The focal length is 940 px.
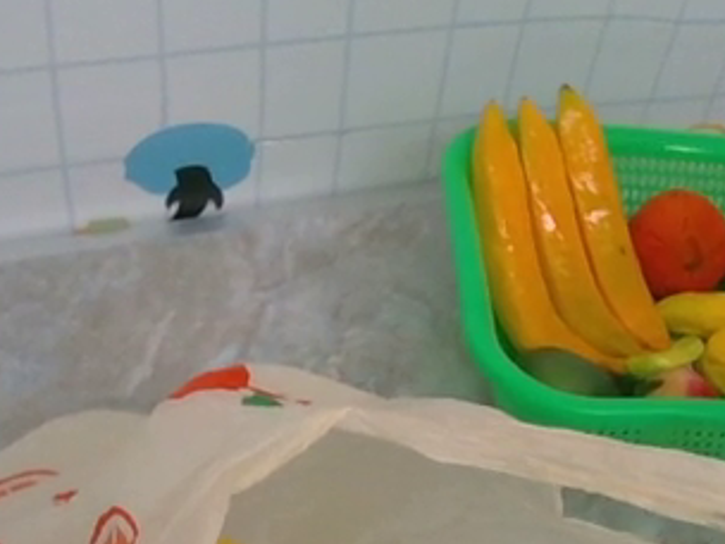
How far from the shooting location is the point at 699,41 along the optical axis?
0.79 metres

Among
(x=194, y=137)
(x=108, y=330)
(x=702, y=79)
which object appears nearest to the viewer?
(x=108, y=330)

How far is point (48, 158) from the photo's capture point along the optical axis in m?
0.66

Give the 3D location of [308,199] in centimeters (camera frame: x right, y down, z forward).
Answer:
(-3.9, -5.5, 75.2)

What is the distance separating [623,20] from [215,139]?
1.088 ft

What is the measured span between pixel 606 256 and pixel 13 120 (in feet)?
1.27

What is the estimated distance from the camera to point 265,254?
2.201 feet

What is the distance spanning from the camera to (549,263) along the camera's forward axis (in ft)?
2.00

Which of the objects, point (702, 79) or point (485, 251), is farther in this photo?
point (702, 79)

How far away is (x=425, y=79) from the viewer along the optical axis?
0.72 m

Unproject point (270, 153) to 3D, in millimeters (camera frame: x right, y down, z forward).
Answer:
(-65, -84, 718)

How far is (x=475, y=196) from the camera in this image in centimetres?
60.9

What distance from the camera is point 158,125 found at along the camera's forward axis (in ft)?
2.20

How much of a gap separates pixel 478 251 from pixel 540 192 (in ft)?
0.32

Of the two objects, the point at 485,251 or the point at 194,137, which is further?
the point at 194,137

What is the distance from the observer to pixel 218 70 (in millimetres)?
661

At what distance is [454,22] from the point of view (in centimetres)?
69.9

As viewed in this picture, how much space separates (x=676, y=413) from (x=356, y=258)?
0.28 m

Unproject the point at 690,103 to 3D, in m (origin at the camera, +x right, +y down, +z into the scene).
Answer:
(0.297, -0.153, 0.839)

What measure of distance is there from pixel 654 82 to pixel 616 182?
0.731 ft

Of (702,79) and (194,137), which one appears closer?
(194,137)

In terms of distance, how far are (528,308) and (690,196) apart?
151 millimetres

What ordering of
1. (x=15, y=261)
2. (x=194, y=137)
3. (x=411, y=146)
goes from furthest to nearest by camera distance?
(x=411, y=146)
(x=194, y=137)
(x=15, y=261)
